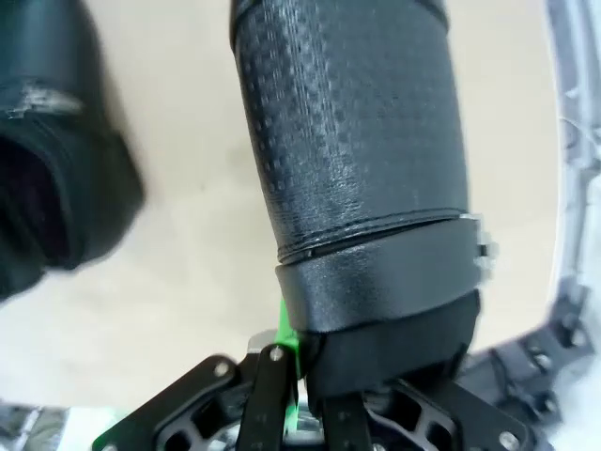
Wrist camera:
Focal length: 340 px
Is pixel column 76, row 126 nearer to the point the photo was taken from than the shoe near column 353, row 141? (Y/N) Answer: N
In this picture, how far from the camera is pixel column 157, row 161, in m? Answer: 0.24 m
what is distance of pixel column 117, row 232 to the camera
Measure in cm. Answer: 21 cm
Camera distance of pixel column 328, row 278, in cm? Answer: 8 cm
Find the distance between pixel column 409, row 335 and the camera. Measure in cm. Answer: 8 cm
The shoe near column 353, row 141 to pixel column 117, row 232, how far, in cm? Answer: 19 cm
